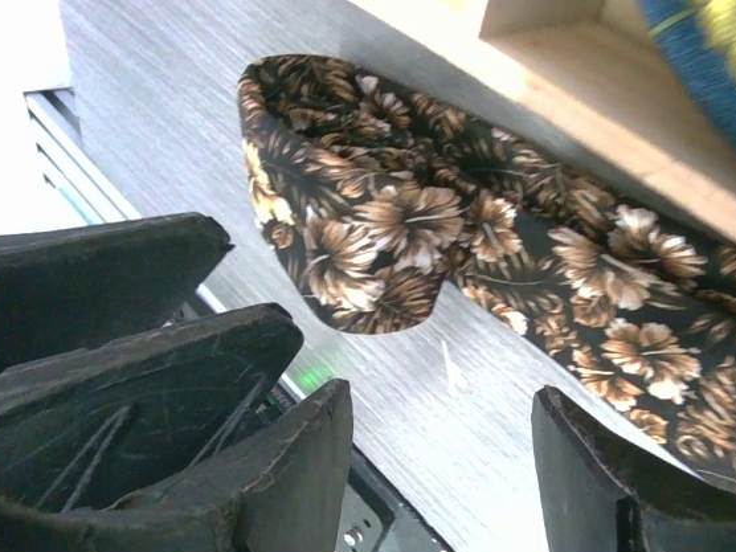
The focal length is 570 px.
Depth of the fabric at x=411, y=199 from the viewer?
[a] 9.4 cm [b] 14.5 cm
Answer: b
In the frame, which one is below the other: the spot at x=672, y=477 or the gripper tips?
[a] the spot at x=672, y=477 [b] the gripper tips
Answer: a
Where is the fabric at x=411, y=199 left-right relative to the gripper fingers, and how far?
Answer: 0.7 cm to the left
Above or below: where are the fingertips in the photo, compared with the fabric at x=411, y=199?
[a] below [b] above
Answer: a
